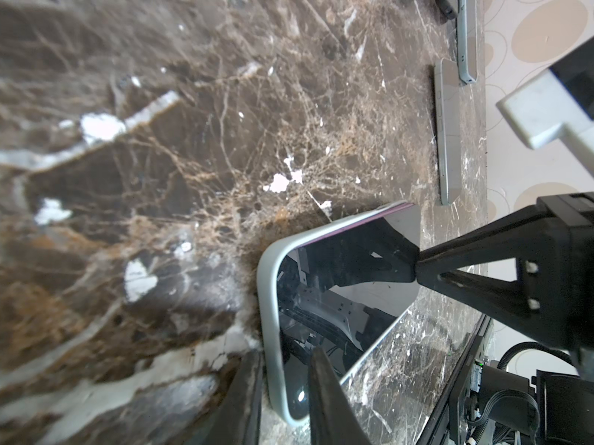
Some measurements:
- What's the z-distance of the pale grey phone case near column 269, row 308 from the camera in mm? Number only.
= 92
- What's the z-distance of point column 268, row 202 from the camera in mm? Number only.
= 104
- What's the z-distance of point column 102, row 349 from the camera in mm? Number only.
= 62
- What's the z-distance of point column 204, row 271 from the camera in mm? Number only.
= 83
- What's the z-distance of point column 552, row 129 from the camera in mm? Number only.
= 128
- What's the z-distance of point column 131, row 341 from the camera in mm? Number only.
= 67
